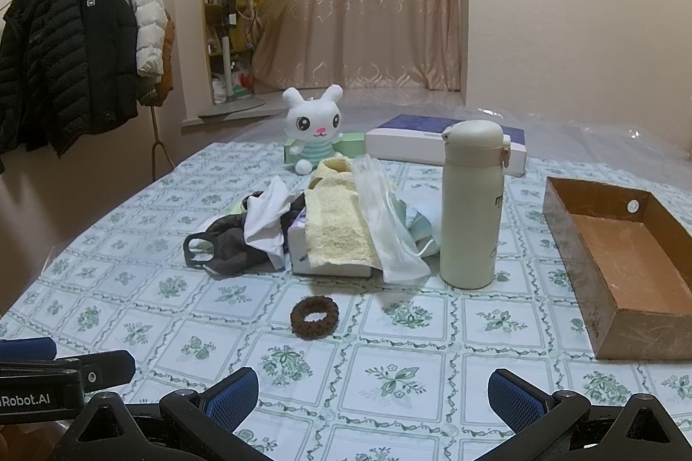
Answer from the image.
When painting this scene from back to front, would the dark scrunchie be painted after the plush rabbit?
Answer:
Yes
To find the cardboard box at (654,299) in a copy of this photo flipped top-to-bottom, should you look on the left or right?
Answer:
Right
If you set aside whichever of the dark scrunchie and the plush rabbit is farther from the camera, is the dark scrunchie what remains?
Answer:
Yes
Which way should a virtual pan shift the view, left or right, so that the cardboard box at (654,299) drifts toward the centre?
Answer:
Right
